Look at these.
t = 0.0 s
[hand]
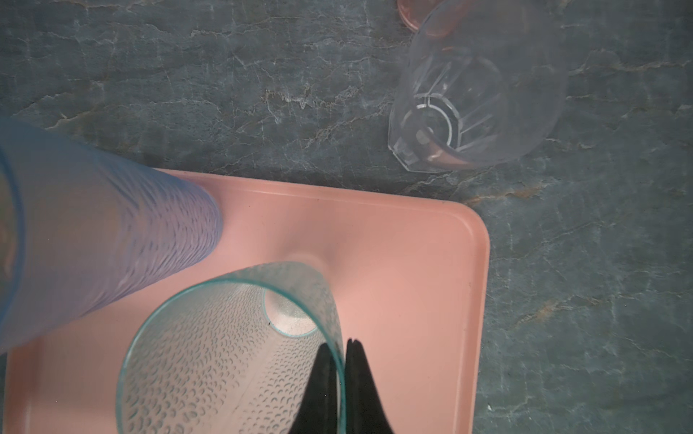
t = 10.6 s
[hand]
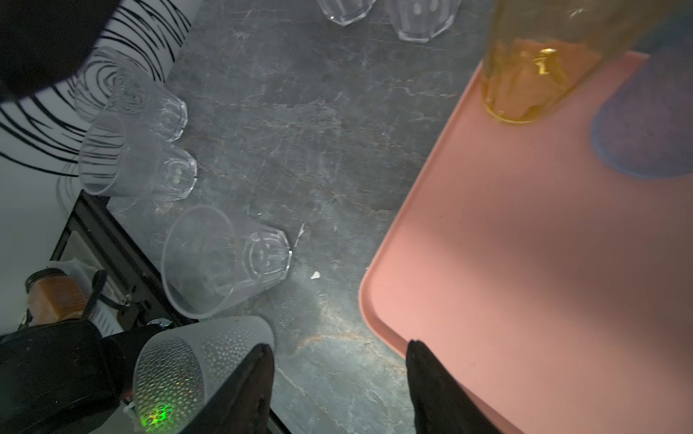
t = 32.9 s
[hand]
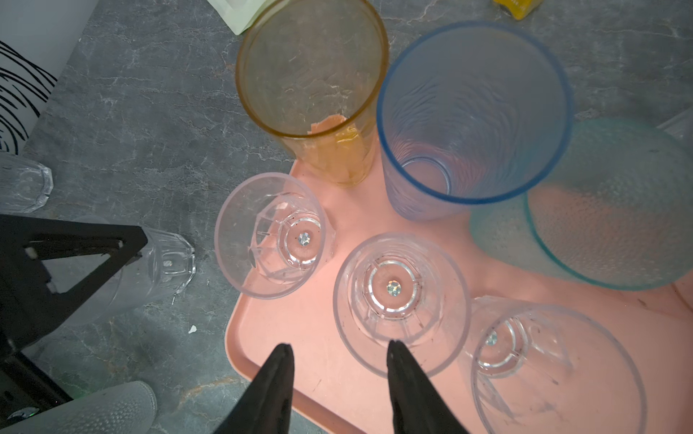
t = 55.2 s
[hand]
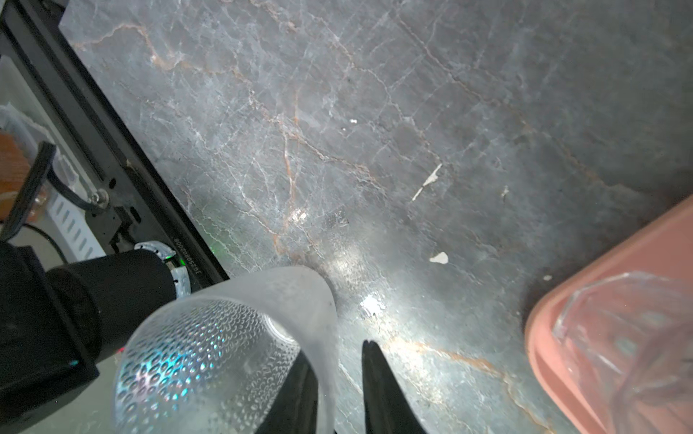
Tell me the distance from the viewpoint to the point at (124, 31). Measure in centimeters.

21 centimeters

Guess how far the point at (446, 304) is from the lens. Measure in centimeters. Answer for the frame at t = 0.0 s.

21 centimeters

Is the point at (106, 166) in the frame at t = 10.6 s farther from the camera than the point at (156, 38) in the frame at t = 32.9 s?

No

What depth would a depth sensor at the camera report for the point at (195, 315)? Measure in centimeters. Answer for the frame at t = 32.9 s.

27 centimeters

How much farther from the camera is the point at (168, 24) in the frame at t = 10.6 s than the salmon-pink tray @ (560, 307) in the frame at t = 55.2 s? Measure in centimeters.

27 centimeters

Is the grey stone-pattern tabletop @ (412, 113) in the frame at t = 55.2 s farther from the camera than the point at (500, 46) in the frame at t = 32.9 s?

Yes

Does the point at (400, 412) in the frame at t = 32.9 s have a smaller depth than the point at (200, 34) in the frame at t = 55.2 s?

Yes

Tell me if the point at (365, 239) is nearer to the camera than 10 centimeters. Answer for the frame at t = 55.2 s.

No

